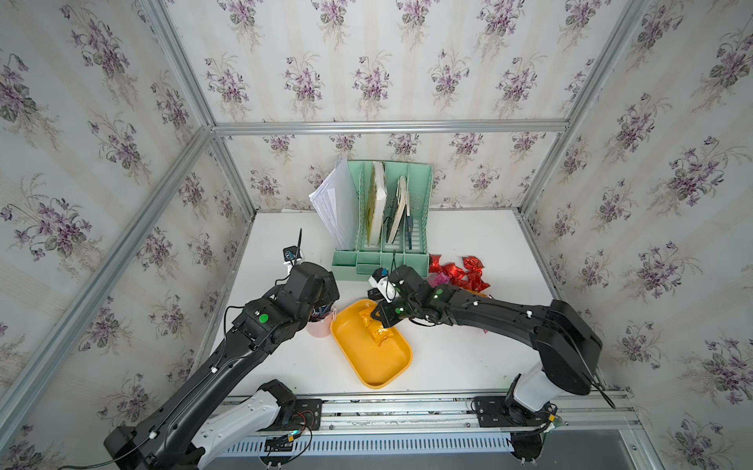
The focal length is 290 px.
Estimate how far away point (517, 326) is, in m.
0.484
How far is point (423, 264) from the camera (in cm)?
100.5
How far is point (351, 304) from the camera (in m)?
0.888
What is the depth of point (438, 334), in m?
0.889
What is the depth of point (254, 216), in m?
1.234
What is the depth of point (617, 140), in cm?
82.0
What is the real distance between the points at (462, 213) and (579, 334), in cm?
83.5
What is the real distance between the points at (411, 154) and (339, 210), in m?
0.372
